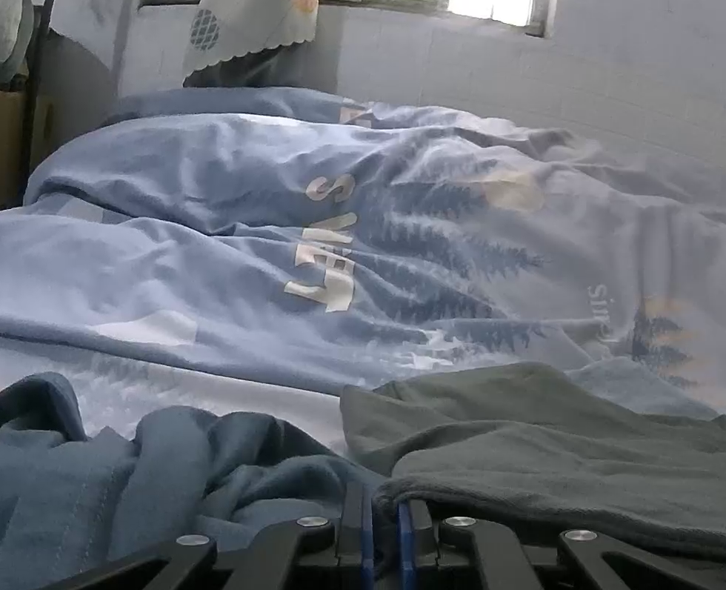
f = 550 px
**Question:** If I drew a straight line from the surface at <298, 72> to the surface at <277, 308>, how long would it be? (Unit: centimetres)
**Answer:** around 78.1 centimetres

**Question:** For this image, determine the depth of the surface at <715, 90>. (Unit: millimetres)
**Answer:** around 1016 millimetres

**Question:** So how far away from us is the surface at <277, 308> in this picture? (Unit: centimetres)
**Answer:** around 51.5 centimetres

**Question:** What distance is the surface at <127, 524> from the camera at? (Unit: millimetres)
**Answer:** around 116 millimetres

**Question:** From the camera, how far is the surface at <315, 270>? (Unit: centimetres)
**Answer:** around 55.9 centimetres

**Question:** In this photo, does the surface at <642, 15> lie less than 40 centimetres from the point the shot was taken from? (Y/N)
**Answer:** N

